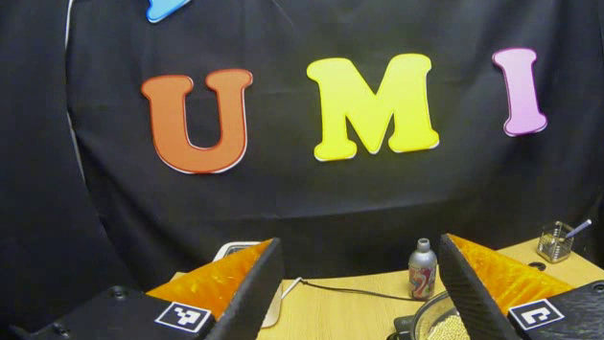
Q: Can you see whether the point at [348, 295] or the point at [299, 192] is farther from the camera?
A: point at [299, 192]
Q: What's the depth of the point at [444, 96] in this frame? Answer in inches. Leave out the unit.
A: 29
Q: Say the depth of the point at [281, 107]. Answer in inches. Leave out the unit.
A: 30
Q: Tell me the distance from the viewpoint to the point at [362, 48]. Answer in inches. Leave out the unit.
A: 28
